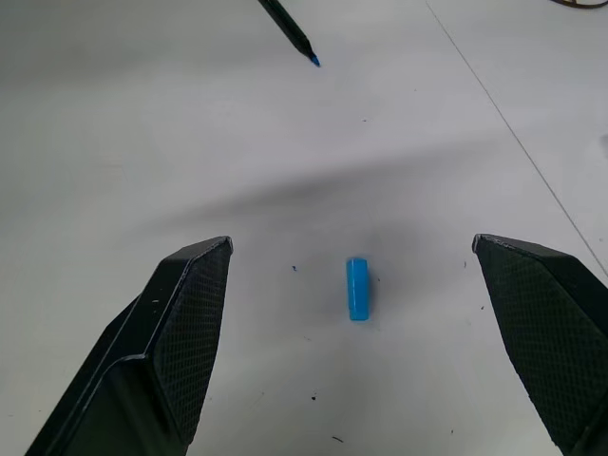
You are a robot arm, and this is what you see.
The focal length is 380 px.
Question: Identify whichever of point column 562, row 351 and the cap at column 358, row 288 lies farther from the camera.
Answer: The cap at column 358, row 288.

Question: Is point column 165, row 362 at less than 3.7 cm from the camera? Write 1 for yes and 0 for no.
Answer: 0

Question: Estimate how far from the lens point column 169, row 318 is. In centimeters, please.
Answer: Roughly 6.3 cm.

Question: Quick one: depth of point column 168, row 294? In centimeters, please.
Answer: Roughly 6.7 cm.

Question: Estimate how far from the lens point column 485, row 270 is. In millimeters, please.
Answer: Roughly 96 mm.

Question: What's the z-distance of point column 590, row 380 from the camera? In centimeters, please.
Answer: Roughly 6.1 cm.

